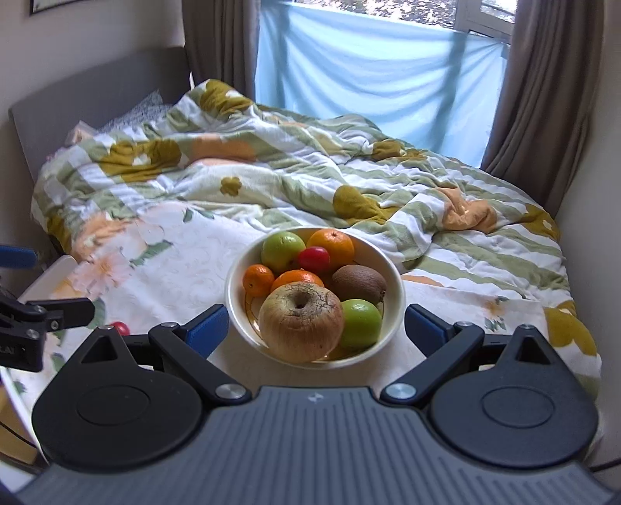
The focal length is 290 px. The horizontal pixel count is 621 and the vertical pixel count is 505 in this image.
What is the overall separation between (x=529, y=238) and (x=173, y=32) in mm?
1950

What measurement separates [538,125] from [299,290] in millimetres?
1299

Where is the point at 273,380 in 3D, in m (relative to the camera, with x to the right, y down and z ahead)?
(-0.039, 0.135, 0.252)

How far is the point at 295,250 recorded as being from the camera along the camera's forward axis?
1.054ft

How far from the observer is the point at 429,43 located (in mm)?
1044

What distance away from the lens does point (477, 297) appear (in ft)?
1.14

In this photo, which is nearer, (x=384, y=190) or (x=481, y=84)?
(x=384, y=190)

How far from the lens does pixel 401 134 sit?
53.69 inches

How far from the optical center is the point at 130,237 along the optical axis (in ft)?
1.25

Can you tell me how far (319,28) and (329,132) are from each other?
638 millimetres

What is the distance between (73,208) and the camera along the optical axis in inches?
27.75

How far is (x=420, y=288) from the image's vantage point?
1.214 ft

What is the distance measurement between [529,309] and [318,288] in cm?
31.2

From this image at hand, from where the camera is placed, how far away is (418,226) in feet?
2.22

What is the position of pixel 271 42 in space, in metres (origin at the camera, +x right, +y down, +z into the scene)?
(-0.231, -1.072, 1.310)

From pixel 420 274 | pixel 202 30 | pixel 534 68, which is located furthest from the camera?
pixel 202 30

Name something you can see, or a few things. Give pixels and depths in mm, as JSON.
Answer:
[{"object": "small red fruit", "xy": [313, 259], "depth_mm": 306}, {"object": "bowl", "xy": [394, 295], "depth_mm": 308}, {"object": "big wrinkled apple", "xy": [301, 323], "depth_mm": 208}, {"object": "green apple", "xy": [359, 323], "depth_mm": 255}, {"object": "kiwi", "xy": [359, 284], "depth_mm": 298}]
